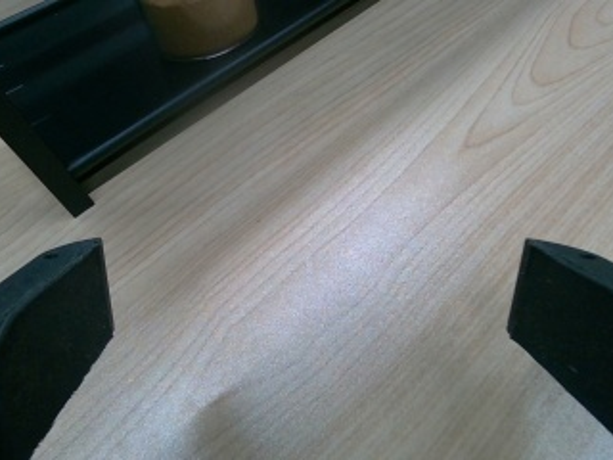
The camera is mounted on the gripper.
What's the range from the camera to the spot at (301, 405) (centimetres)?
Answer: 11.4
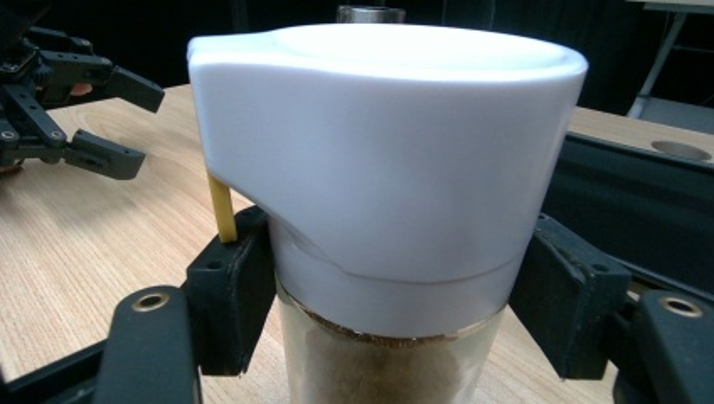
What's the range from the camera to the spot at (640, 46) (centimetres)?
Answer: 136.2
